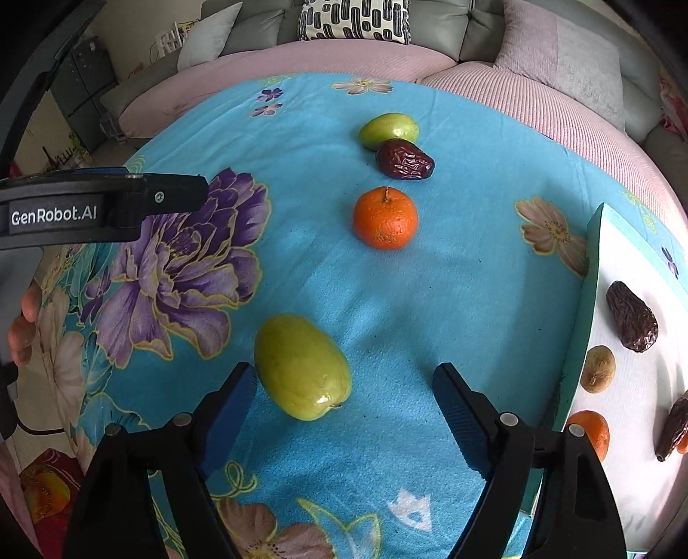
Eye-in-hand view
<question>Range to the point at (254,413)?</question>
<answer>I'd estimate 4.6 in.</answer>
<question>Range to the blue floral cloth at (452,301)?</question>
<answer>I'd estimate 5.4 in.</answer>
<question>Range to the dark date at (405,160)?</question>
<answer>I'd estimate 6.7 in.</answer>
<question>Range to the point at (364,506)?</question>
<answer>I'd estimate 3.7 in.</answer>
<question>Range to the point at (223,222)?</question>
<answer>I'd estimate 7.0 in.</answer>
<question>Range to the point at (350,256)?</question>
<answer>I'd estimate 6.1 in.</answer>
